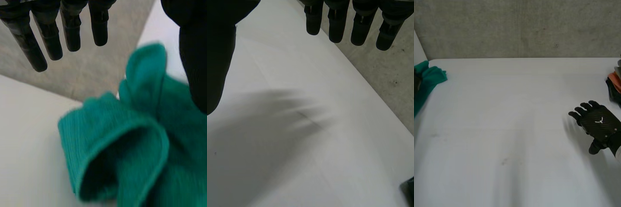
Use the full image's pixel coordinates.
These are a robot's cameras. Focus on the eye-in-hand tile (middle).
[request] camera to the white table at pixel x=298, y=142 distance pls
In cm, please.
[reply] 20.3 centimeters
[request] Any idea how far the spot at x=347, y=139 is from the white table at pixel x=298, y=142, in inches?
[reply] 4.3 inches
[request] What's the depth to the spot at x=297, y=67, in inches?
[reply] 13.1 inches
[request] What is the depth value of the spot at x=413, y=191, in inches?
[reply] 10.7 inches
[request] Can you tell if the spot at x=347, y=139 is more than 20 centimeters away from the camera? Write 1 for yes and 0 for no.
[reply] 1
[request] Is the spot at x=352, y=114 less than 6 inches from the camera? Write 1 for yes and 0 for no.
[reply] 0
